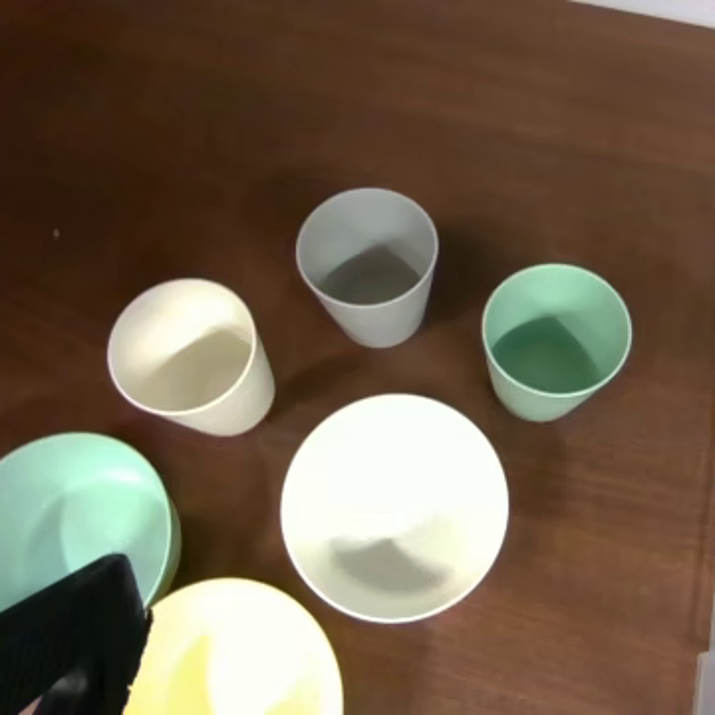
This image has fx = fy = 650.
Keeping the camera still, which direction would the green cup @ (559,318) have to move to be centred left-to-right in the image? Answer left or right.
Answer:
left
The yellow bowl @ (237,658) to the left of the fingertips? Write 1 for yes and 0 for no.
Answer:
1
In the picture, would the white bowl @ (396,489) be moved right or left to get to the yellow bowl @ (237,658)?
Answer:
left
Is it at most 16cm in a straight line from the gripper's fingertips to the white cup @ (187,360)? Write 1 for yes and 0 for no.
Answer:
0
Gripper should avoid the yellow bowl @ (237,658). Up or down in the image?
Answer:
up
Given the green cup @ (559,318), is the yellow bowl @ (237,658) down or up from it in the picture?
Answer:
down
